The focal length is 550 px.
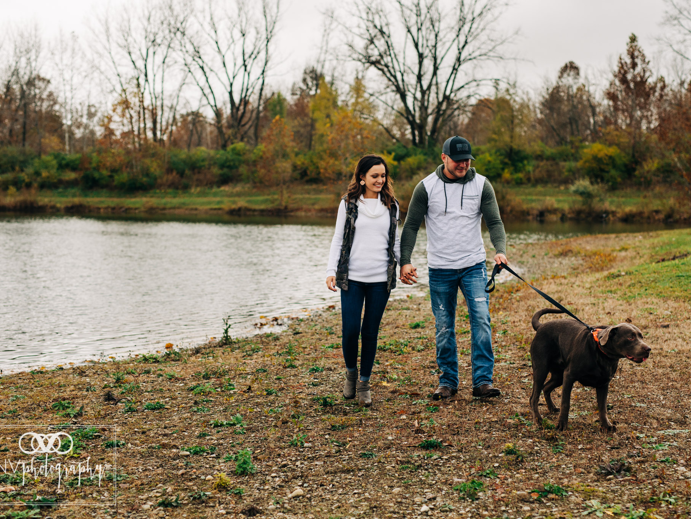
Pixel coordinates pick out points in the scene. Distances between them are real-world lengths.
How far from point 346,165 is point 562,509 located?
49.1 meters

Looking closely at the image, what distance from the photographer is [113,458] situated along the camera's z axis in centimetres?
440

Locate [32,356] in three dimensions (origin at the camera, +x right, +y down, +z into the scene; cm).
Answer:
(-512, 158, 908)

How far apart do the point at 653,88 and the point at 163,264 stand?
4597cm

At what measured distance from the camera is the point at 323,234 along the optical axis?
32.6 m

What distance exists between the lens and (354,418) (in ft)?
17.2

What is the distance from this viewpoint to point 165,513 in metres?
3.56

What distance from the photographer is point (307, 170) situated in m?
57.6

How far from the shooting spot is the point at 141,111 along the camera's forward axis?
59.6 metres

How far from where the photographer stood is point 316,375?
6.92 meters

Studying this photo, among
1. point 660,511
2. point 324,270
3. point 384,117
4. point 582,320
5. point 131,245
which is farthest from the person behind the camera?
point 384,117

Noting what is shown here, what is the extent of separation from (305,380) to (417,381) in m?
1.36

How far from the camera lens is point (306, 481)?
4.01 m

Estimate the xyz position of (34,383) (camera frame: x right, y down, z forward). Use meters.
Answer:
(-3.91, 1.56, 6.98)

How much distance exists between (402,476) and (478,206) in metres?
2.74

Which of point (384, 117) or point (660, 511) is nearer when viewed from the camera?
point (660, 511)

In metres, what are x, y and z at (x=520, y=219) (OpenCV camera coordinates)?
(12.91, -2.91, 40.59)

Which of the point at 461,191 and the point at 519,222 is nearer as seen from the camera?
the point at 461,191

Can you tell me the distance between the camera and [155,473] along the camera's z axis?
13.6 feet

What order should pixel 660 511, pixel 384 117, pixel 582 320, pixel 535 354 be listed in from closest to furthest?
pixel 660 511 → pixel 535 354 → pixel 582 320 → pixel 384 117

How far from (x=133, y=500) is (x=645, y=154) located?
1968 inches

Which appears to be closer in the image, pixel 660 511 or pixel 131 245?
pixel 660 511

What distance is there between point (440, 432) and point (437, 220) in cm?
205
